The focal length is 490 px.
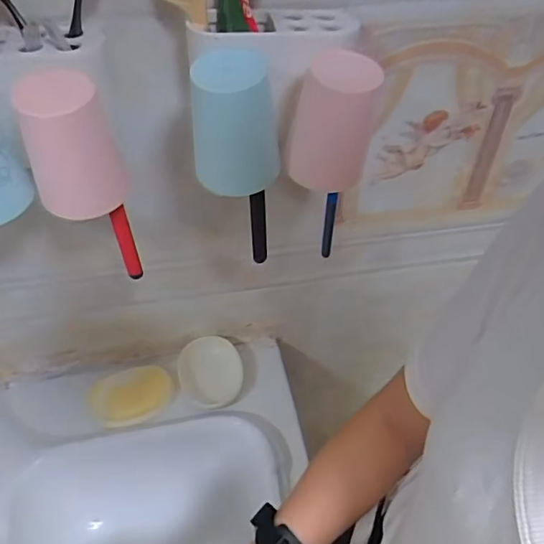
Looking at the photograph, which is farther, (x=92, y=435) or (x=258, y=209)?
(x=92, y=435)

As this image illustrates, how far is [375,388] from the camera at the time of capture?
101.1 centimetres

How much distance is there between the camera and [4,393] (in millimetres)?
716

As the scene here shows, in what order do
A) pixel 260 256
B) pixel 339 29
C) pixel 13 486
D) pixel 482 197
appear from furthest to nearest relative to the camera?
pixel 482 197 > pixel 13 486 > pixel 260 256 > pixel 339 29

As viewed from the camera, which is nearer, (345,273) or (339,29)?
(339,29)

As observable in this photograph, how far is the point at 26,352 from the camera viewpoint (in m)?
0.74

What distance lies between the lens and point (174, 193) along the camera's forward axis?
573mm

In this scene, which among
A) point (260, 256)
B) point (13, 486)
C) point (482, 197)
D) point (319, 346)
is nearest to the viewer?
point (260, 256)

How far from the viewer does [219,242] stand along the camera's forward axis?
2.180 feet

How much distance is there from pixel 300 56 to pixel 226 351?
471mm

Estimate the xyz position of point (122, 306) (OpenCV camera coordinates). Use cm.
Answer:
(-21.5, 4.9, 71.2)

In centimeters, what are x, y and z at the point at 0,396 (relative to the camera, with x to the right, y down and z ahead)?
(-38.9, 17.8, 70.7)

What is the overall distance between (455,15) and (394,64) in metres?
0.08

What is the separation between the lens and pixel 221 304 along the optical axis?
752 millimetres

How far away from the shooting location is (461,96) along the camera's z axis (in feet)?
1.93

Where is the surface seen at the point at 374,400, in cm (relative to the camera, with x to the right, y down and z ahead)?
(8.8, 11.1, 42.6)

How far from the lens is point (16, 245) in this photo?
23.83 inches

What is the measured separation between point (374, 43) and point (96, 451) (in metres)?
0.60

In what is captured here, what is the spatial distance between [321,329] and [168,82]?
0.47 meters

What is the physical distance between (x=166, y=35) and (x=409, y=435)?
0.44 m

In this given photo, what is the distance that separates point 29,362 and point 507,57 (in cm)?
76.9

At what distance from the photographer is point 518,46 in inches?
22.06

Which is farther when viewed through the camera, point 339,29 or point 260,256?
point 260,256
